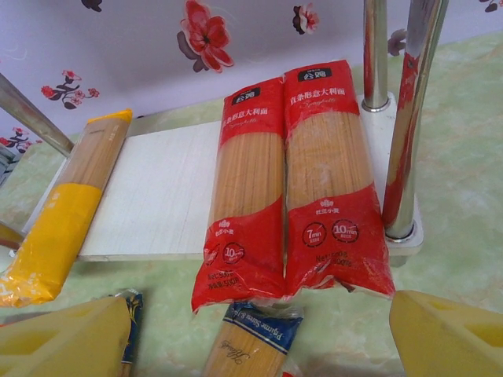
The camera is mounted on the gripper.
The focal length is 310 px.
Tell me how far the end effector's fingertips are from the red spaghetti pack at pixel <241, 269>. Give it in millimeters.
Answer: 155 mm
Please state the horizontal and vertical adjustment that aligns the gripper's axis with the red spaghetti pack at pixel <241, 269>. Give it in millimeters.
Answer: 12 mm left, 89 mm down
